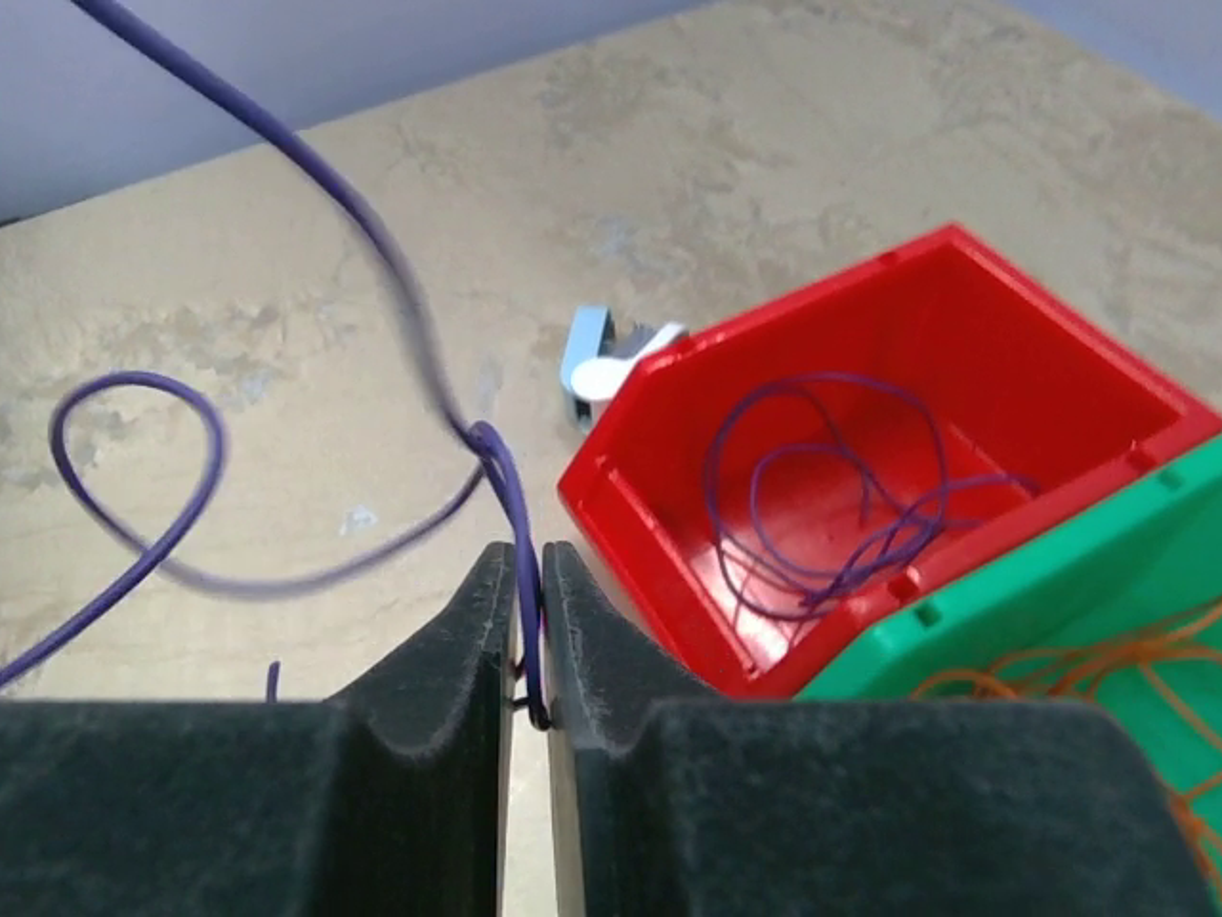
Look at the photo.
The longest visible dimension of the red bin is 182 millimeters.
